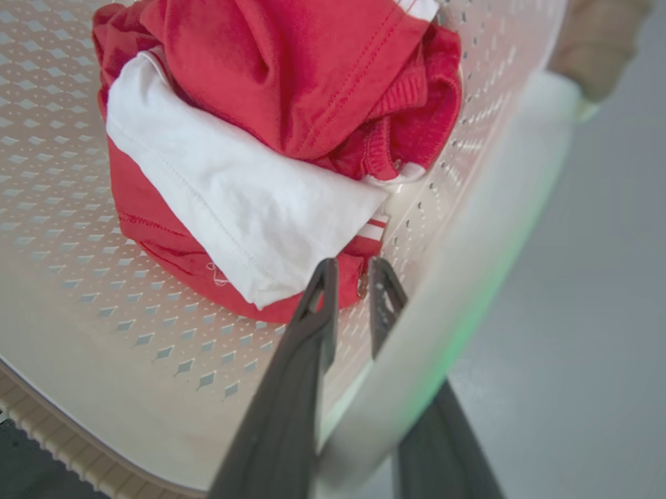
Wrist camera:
Input: distance from camera to the point at 633,178, in m? Format: JSON
Output: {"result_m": 0.206}
Input: Okay, the point at 471,375 versus the point at 633,159: which one's closer to the camera? Format: JSON
Output: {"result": "point at 633,159"}
Input: Depth comparison between the point at 513,369 and the point at 625,184: which is farther? Format: JSON
Output: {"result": "point at 513,369"}
